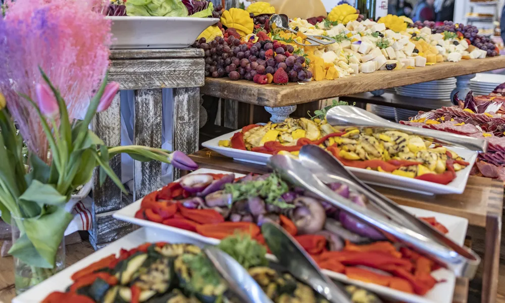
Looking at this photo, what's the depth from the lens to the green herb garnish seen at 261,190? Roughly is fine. 91 cm
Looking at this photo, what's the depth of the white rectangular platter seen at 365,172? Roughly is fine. 106 cm
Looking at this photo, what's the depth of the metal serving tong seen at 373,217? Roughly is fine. 85 cm
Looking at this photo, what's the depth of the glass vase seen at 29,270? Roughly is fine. 98 cm
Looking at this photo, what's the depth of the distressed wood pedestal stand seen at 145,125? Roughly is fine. 134 cm
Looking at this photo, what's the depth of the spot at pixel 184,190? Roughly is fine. 98 cm
